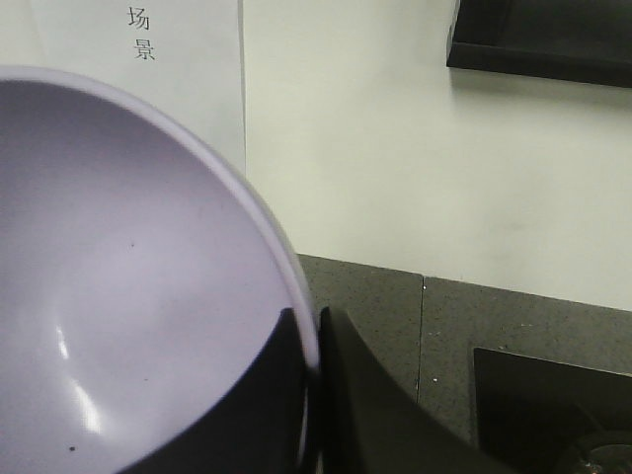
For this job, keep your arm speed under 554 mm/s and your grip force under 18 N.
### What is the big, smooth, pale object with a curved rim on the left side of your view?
A bowl

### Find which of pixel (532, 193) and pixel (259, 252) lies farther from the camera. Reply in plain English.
Depth comparison of pixel (532, 193) and pixel (259, 252): the farther is pixel (532, 193).

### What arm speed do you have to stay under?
I have to stay under 554 mm/s.

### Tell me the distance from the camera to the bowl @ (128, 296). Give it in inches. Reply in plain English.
The estimated depth of the bowl @ (128, 296) from the camera is 6.0 inches.

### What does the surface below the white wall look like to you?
It is a dark grey, speckled countertop.

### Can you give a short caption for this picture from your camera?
Pale bowl close to the camera

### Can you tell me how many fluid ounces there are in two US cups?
There are 16 US fluid ounces in two US cups.

